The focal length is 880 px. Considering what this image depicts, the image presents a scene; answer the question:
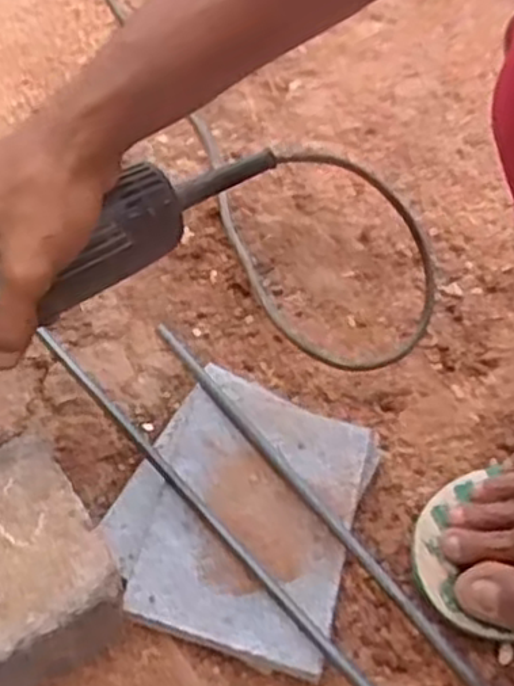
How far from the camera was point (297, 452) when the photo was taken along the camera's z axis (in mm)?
549

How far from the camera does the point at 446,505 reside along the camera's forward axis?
0.540 m

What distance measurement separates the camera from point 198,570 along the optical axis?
0.506 metres

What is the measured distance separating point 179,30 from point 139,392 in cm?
26.3

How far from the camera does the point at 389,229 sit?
73.0 centimetres

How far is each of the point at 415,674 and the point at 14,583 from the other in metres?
0.223

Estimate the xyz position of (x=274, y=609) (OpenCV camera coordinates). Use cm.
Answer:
(0.8, 14.3, 49.6)

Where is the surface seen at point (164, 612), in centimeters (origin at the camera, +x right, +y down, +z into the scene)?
(-5.2, 14.5, 49.1)

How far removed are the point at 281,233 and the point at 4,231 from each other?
0.325 meters

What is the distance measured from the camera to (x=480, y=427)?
0.601 meters

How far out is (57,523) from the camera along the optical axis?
1.499ft

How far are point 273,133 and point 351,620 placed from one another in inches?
18.02

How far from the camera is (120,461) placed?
0.564 meters

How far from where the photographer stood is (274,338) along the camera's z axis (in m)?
0.635

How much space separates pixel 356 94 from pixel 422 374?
0.370 m

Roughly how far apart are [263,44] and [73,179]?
0.118 metres

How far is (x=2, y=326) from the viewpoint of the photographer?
1.384ft

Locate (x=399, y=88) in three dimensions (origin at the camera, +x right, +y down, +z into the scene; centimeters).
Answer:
(14.2, -25.7, 88.3)
